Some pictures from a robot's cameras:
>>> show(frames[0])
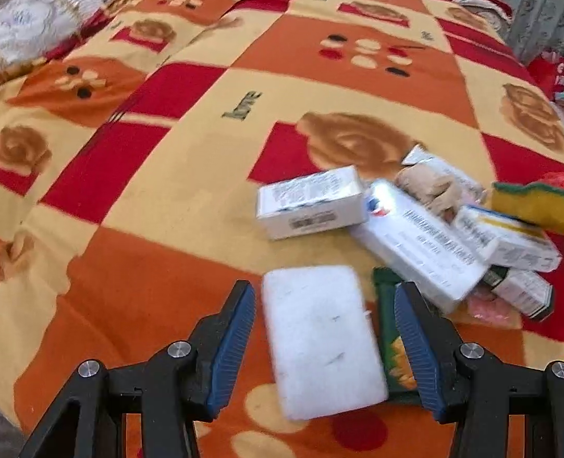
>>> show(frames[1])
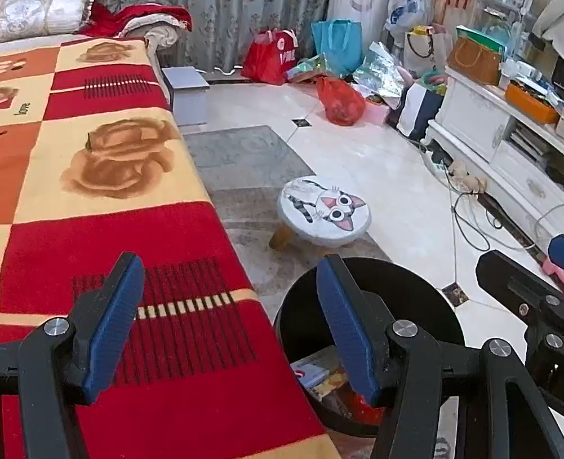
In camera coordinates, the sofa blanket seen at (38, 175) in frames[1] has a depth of 0.36 m.
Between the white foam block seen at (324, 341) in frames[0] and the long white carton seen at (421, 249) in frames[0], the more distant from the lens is the long white carton.
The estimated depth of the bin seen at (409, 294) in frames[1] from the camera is 0.39 m.
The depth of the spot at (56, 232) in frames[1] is 0.31 m.
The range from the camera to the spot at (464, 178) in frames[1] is 1.52 m.
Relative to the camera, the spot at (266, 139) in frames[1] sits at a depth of 1.52 m.
